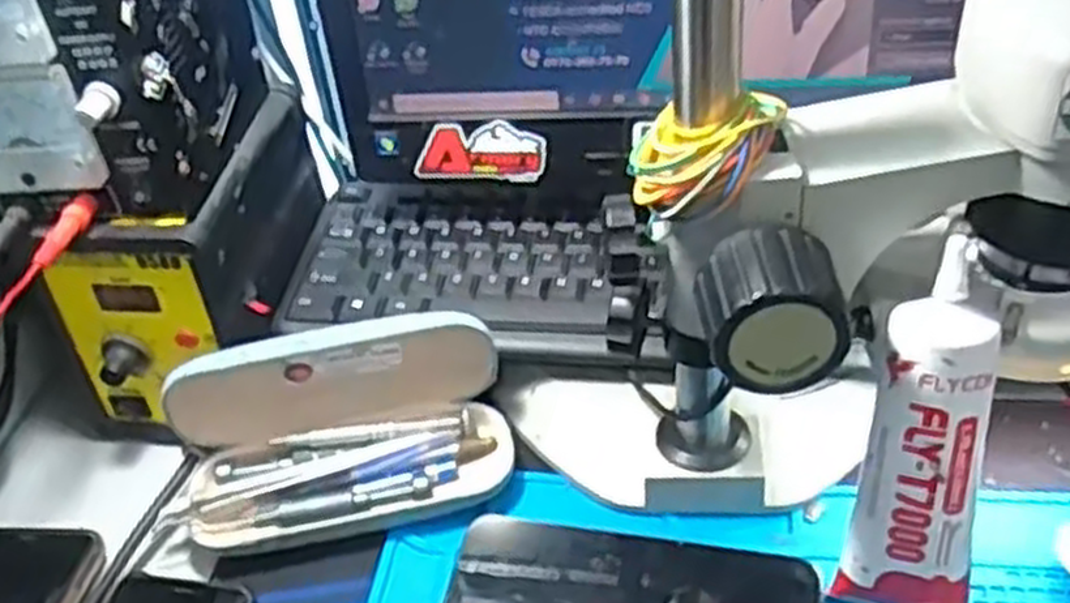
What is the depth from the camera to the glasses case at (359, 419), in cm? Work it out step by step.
Opposite edges: (168, 520), (516, 454)
True span parallel to the image plane ≈ 17.3 cm
Apparent span = √((516 − 168)² + (520 − 454)²) = 354 px
Focal length ≈ 1050 px
Depth = focal length × true span ÷ apparent span = 1050 × 17.3 ÷ 354 = 51.3 cm
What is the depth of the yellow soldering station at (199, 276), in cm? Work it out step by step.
Opposite edges: (80, 366), (314, 165)
True span parallel to the image plane ≈ 16.9 cm
Apparent span = √((314 − 80)² + (366 − 165)²) = 308 px
Depth = focal length × true span ÷ apparent span = 1050 × 16.9 ÷ 308 = 57.6 cm
